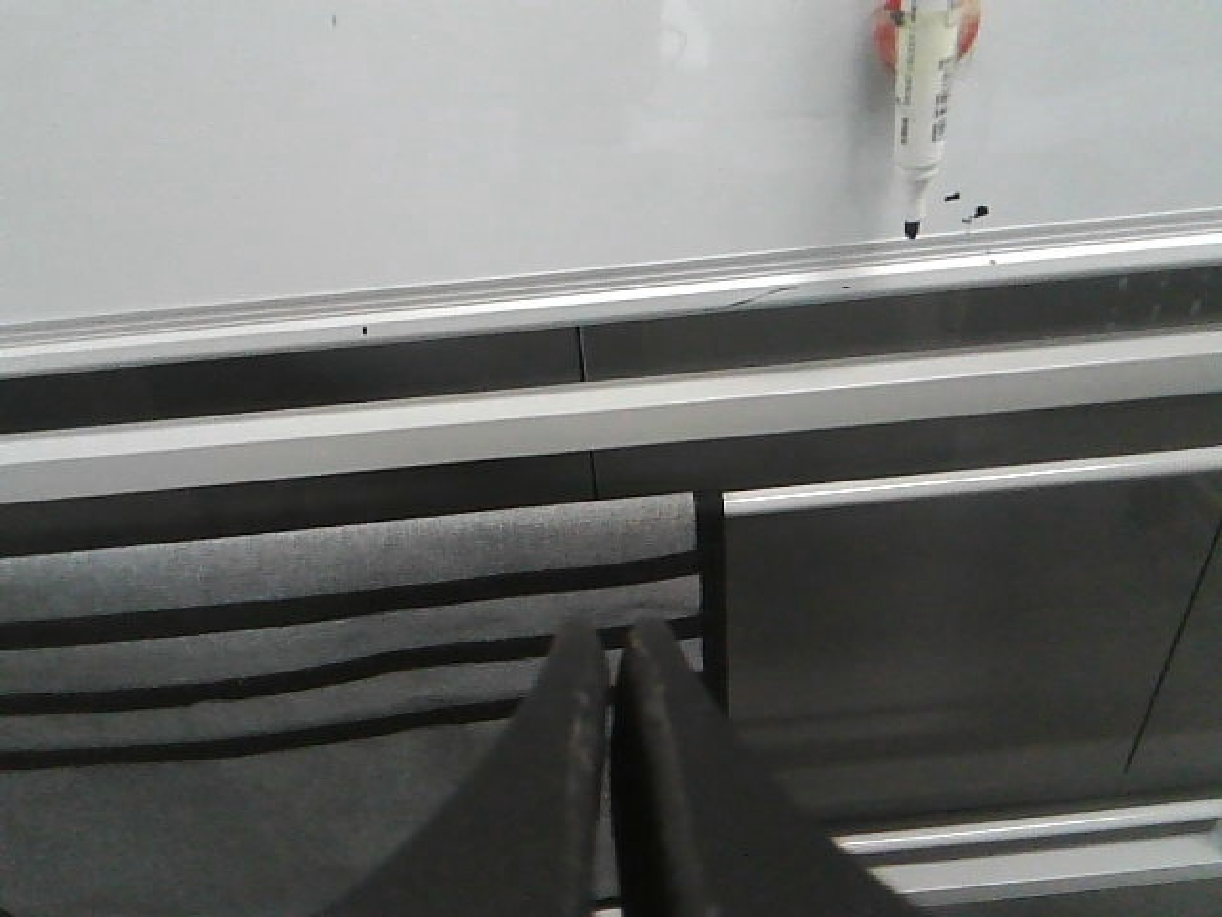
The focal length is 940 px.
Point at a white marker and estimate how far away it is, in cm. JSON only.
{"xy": [927, 37], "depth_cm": 26.1}
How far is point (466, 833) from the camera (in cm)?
7.1
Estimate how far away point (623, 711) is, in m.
0.10
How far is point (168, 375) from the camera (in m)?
0.33
